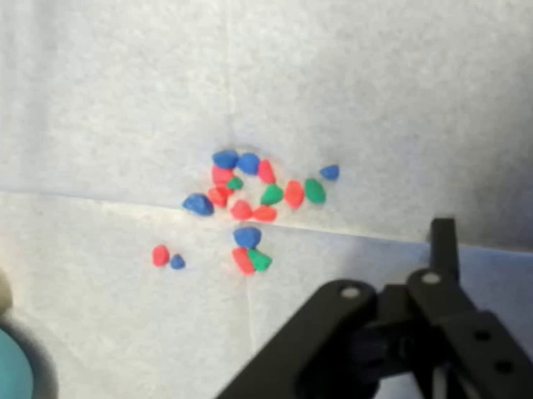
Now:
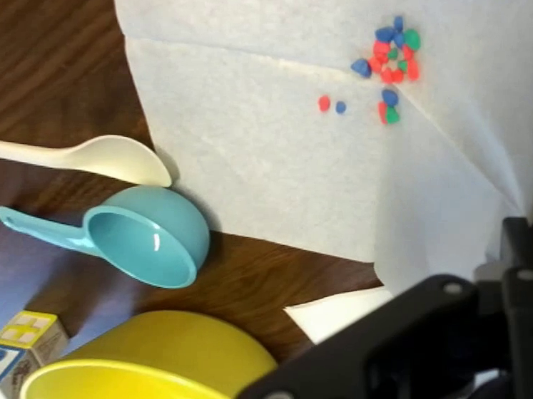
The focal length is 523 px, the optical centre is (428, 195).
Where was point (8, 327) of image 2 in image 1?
out of view
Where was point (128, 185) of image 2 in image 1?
out of view
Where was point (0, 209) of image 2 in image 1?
out of view
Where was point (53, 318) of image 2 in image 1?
out of view
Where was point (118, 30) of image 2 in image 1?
out of view
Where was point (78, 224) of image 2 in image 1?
out of view
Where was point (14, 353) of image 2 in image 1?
out of view
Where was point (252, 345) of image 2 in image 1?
out of view
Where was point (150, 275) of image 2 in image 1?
out of view
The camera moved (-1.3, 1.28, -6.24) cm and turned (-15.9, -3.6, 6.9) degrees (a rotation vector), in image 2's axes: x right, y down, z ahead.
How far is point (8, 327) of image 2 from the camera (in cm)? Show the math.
Same point in image 1: out of view, so can't triangulate
Depth ≈ 37.4 cm
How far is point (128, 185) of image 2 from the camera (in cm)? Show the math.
Same point in image 1: out of view, so can't triangulate
Depth ≈ 29.5 cm
